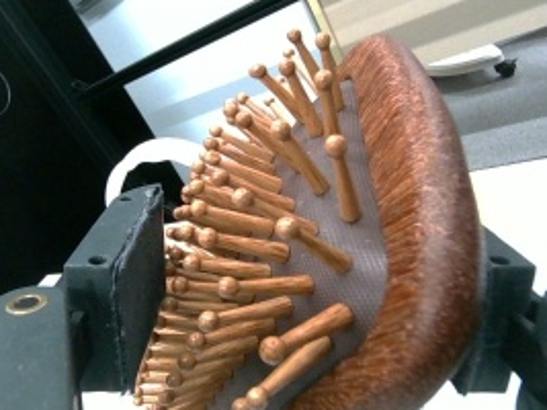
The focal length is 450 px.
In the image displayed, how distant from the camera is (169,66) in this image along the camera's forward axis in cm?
148.9

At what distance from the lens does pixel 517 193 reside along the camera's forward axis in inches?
12.38

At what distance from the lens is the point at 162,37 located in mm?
1395

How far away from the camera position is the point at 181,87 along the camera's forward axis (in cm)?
152.2

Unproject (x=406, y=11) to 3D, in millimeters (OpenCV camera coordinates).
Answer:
(349, -512, 1185)

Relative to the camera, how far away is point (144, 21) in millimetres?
1384

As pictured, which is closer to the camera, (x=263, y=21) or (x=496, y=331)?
(x=496, y=331)

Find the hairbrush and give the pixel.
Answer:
[341, 255]

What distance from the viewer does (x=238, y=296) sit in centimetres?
9.4

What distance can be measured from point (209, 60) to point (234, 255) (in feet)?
4.657

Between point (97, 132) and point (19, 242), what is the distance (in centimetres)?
41.8

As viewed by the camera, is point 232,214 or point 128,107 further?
point 128,107

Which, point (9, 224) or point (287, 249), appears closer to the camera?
point (287, 249)

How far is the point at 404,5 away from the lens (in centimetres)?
117.6

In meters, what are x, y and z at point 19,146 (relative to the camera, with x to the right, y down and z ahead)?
(-0.785, -0.180, 1.311)

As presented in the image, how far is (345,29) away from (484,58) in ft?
2.252

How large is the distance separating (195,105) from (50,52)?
49.2 centimetres

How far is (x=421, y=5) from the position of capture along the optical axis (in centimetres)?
116.7
